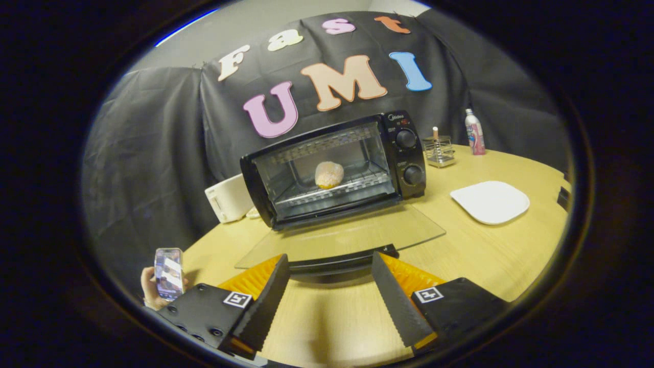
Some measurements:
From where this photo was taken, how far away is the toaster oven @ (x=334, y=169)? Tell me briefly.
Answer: About 33 cm.
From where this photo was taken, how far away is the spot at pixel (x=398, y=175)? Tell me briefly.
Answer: About 29 cm.
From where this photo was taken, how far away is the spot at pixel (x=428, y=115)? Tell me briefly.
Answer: About 66 cm.
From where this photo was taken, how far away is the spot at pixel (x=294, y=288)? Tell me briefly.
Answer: About 17 cm.
